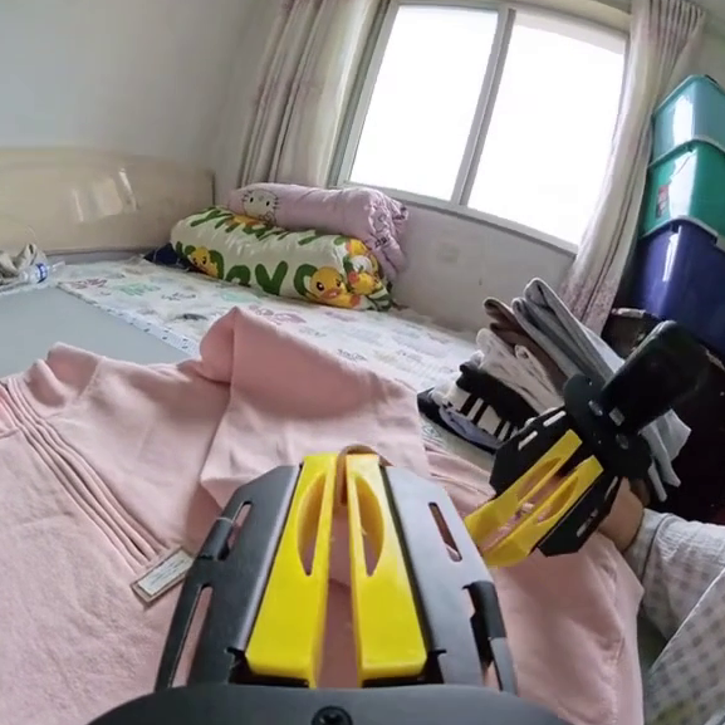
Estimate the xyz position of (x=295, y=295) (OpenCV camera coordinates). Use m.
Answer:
(-0.422, -0.438, 2.268)

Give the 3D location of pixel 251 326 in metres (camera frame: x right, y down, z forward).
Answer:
(-0.227, -0.081, 0.716)

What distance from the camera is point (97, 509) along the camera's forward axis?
346mm

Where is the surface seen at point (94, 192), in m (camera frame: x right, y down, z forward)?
(-2.332, -1.698, 2.500)

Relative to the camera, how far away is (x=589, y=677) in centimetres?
25.9

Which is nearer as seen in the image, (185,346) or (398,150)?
(185,346)

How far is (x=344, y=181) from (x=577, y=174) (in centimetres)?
215.3

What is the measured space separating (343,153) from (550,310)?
3223 mm

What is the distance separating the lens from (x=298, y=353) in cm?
71.9

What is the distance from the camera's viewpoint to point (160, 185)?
3.059 m

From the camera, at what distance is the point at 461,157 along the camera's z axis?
3.014 metres

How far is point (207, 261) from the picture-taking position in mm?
2502

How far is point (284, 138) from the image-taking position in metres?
3.114

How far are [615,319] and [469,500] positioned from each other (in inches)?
87.31

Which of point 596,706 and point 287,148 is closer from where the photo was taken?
point 596,706

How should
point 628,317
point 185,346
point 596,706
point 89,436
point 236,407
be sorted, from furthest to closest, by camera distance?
point 628,317 → point 185,346 → point 236,407 → point 89,436 → point 596,706

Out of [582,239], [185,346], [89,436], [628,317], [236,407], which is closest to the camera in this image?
[89,436]

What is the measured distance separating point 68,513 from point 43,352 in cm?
73.8

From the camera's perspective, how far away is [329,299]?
2303 millimetres

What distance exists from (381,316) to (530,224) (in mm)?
1663

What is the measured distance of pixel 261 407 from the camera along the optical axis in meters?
0.688

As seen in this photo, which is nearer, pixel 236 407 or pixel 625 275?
pixel 236 407

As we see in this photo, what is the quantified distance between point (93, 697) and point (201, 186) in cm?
428.4
